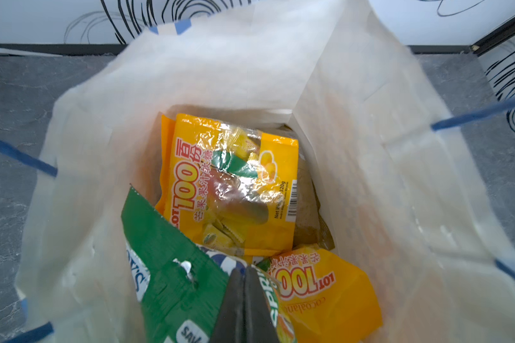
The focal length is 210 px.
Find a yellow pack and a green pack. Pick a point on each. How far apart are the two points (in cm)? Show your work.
Yellow pack: pixel (228, 176), depth: about 23.4 cm
Green pack: pixel (179, 281), depth: about 10.5 cm
Difference in the image plane: about 3.8 cm
Depth difference = 23.4 - 10.5 = 12.9 cm
Total distance = sqrt(difference in the image plane^2 + depth difference^2) = sqrt(3.8^2 + 12.9^2) = 13.4 cm
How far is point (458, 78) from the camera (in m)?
0.54
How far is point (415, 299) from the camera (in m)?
0.17
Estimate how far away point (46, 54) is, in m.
0.37
